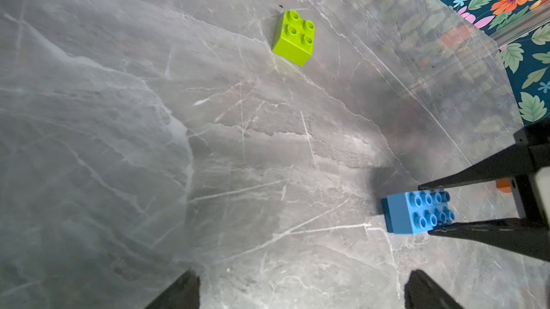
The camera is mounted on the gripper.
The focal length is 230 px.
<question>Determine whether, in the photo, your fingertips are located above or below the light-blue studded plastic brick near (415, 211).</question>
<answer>Below</answer>
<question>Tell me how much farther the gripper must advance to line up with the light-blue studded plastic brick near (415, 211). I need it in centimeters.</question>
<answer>9.0 centimeters</answer>
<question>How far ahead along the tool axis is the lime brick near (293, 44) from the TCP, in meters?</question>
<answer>0.152 meters</answer>
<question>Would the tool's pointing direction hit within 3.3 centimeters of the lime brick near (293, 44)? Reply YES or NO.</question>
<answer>NO</answer>
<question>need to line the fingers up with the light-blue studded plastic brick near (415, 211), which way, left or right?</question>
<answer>Right</answer>
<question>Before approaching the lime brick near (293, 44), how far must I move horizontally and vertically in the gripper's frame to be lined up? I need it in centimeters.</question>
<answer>1.3 centimeters to the left, 7.7 centimeters up</answer>
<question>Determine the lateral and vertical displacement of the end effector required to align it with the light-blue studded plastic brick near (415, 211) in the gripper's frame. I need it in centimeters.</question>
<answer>9.2 centimeters to the right, 4.2 centimeters down</answer>
